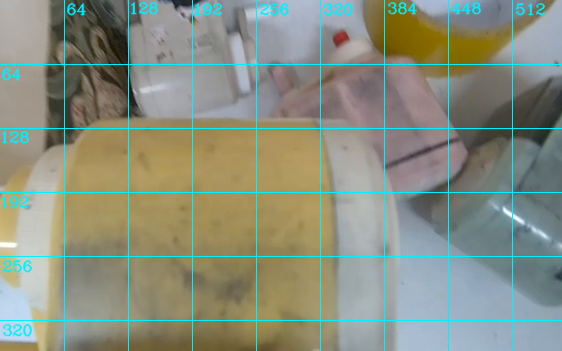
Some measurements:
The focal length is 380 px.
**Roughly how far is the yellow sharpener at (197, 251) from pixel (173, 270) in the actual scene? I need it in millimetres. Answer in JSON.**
{"answer_mm": 5}

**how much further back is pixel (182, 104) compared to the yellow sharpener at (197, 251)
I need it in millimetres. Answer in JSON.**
{"answer_mm": 160}

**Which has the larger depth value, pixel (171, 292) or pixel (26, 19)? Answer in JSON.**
{"answer": "pixel (26, 19)"}

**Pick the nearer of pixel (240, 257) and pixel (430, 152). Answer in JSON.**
{"answer": "pixel (240, 257)"}

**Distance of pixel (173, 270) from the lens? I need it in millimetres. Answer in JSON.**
{"answer_mm": 61}

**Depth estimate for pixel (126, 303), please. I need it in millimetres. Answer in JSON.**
{"answer_mm": 60}

